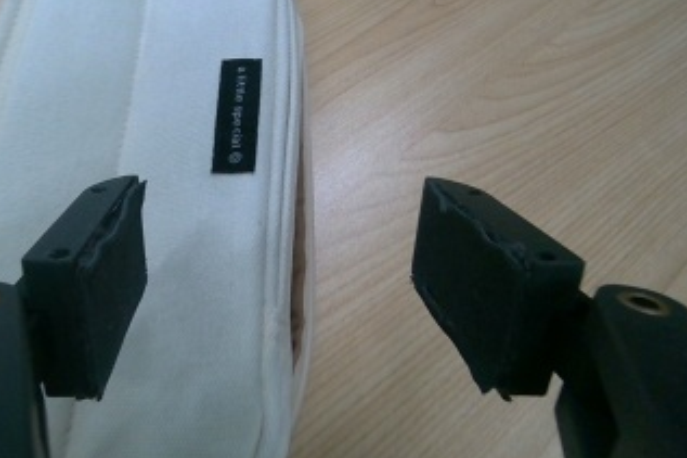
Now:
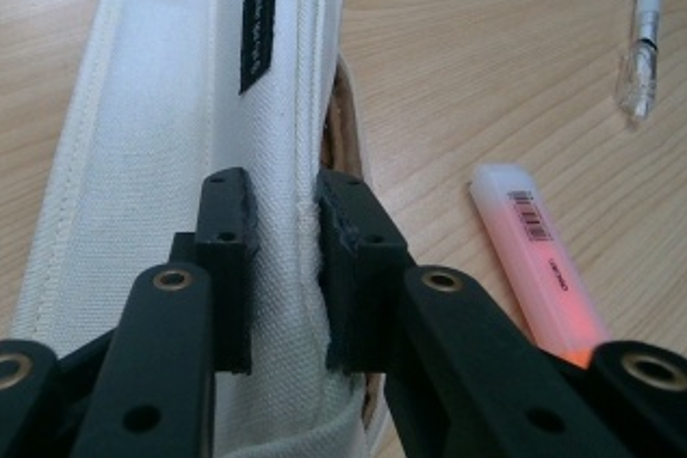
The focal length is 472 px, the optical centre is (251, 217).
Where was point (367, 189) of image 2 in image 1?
on the gripper
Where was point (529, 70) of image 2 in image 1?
[686, 201]
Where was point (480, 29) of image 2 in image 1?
[612, 140]
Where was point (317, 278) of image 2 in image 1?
moved
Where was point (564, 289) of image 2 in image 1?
out of view
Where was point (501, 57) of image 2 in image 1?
[647, 184]
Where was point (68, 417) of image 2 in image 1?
on the gripper
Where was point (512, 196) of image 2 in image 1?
out of view
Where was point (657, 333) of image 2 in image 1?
out of view
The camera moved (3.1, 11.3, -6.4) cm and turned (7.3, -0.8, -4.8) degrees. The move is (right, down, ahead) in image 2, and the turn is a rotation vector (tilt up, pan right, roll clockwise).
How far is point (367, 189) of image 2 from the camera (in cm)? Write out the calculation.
Same point in image 1: it moves with the camera, so can't triangulate
Depth ≈ 10.2 cm
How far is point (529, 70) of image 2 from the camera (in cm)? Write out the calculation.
Same point in image 1: (686, 201)
Lens distortion: small
With the camera's turn undone = (686, 201) rotated by (-7.3, 0.8, 4.8) degrees = (700, 299)
Disparity in y = 299 - 70 = 229 px
Pixels from centre = 299 - 217 = 82 px
Depth = (focal length * move down - pixels from centre * move ahead) / disparity = (472 * 11.3 - 82 * (-6.4)) / 229 = (5333.6 - (-524.8)) / 229 = 5858.4 / 229 = 25.6 cm
